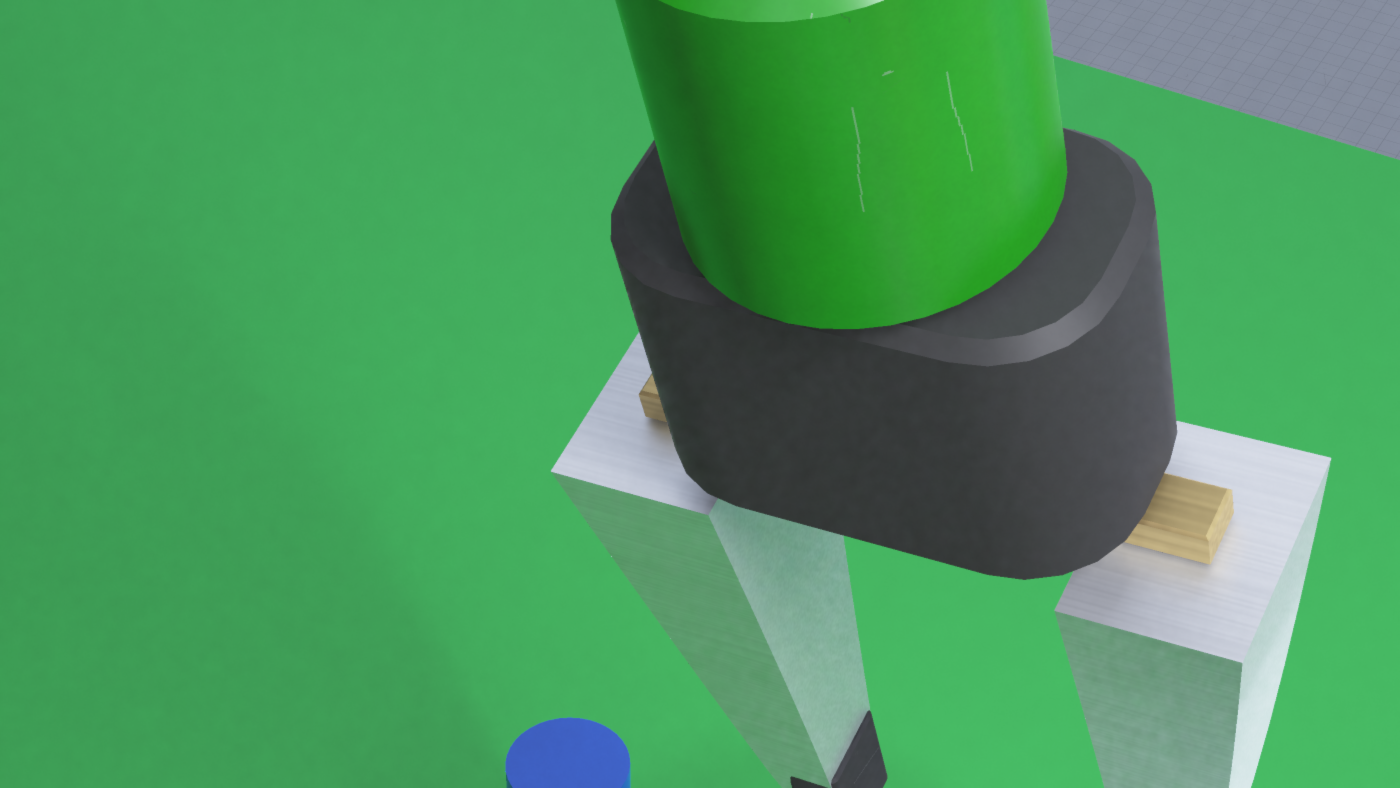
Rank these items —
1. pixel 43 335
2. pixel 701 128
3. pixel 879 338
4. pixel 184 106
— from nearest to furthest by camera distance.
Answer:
pixel 701 128 < pixel 879 338 < pixel 43 335 < pixel 184 106

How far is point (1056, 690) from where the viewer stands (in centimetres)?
85.1

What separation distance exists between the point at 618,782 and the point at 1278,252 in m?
0.462

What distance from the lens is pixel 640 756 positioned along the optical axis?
0.829 meters

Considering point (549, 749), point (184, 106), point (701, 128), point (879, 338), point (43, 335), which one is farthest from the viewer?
point (184, 106)

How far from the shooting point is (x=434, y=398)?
95.6 cm

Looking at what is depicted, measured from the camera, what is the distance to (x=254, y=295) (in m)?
1.000

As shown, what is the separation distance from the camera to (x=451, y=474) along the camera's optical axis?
926 millimetres

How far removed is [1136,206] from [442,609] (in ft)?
1.847

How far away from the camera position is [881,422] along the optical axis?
13.61 inches

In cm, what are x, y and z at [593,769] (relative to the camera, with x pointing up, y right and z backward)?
(-9.0, -2.5, -65.7)

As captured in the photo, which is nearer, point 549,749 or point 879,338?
point 879,338

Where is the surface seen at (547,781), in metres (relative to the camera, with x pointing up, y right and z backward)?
(-0.092, -0.036, -0.654)

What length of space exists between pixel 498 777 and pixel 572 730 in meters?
0.161

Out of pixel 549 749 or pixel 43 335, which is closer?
pixel 549 749

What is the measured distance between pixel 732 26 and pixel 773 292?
43mm

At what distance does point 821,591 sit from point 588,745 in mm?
242

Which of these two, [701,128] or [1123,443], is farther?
[1123,443]

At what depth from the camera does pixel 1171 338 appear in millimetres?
985

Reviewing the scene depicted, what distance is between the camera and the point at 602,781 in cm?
65.4

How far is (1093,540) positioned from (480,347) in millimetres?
637

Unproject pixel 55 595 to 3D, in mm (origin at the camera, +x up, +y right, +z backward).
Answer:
(-65, -207, -880)

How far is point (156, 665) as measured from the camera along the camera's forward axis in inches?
33.71
